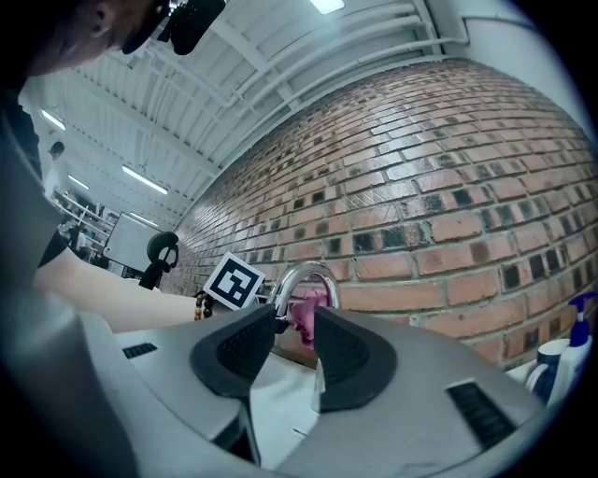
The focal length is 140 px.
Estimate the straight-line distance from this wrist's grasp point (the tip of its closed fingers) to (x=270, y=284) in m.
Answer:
0.341

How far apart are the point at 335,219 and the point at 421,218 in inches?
8.31

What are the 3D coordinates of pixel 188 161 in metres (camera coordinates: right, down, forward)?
(-1.793, -1.296, 1.864)

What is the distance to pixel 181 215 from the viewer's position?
11.711 feet

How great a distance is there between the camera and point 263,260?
0.490 m

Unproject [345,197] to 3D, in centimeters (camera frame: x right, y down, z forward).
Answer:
(14.8, -11.7, 38.8)

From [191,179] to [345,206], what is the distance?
3.363 meters

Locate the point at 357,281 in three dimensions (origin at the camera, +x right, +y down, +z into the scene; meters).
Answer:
(0.136, 0.096, 0.282)

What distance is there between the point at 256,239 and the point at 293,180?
29.7 cm

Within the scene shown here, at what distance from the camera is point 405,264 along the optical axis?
0.235m

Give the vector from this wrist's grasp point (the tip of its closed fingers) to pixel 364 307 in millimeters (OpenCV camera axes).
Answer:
(150, 90, 145)

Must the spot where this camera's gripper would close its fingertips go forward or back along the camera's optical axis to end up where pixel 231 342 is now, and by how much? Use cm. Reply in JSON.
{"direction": "back", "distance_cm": 4.7}

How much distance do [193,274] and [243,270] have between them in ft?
3.318

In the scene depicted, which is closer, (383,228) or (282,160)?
(383,228)

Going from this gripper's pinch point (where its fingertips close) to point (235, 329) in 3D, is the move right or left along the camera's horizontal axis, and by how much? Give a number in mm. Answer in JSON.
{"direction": "left", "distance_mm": 25}

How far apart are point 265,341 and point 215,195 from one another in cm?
167.6

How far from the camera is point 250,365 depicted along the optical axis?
73 mm

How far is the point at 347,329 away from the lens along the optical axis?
7.0cm

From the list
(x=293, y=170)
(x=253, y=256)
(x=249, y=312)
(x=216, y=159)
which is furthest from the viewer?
(x=216, y=159)

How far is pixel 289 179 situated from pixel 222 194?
35.35 inches

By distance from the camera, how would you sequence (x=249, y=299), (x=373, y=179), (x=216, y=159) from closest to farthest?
(x=249, y=299) → (x=373, y=179) → (x=216, y=159)

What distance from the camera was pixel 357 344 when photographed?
60 mm

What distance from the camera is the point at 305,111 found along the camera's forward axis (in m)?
0.944

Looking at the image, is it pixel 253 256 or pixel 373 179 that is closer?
pixel 373 179

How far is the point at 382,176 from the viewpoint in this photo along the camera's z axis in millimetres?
336

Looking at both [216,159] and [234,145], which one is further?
[216,159]

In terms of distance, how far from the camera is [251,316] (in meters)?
0.083
